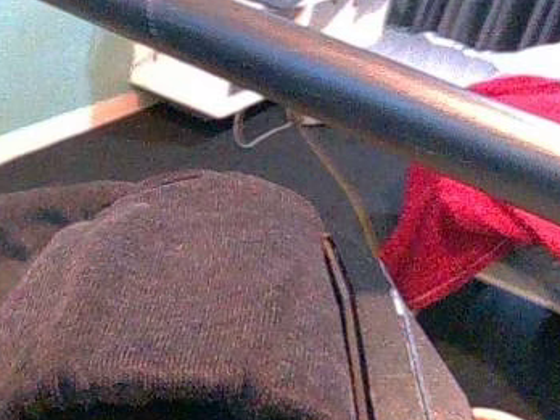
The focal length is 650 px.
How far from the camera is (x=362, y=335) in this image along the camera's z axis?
0.249 feet

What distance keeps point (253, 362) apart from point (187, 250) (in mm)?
18

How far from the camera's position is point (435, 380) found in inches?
2.89

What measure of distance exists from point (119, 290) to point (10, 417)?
19 mm

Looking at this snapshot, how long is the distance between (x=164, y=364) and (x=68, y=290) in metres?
0.017

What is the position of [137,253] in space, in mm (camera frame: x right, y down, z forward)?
(-17, 5, 77)

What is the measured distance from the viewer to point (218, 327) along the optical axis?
2.66 inches

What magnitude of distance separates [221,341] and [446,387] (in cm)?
2.6

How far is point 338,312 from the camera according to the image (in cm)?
7.7

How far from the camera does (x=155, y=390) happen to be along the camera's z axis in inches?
2.51

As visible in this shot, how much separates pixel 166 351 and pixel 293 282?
18 millimetres

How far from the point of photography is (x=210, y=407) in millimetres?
65

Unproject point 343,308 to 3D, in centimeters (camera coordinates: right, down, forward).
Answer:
(0.8, 1.2, 7.8)

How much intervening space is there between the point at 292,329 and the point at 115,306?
1.9 centimetres

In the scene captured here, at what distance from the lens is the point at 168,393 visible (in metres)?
0.064

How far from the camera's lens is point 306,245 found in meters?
0.084

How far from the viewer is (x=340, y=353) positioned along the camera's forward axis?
0.072 metres

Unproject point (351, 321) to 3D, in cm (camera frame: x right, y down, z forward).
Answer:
(0.8, 1.3, 7.7)
